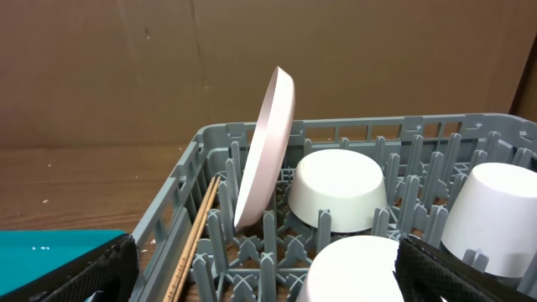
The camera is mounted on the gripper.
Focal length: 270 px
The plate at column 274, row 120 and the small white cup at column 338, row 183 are 4.3 in apart.
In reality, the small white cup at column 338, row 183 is 4.0 in wide.
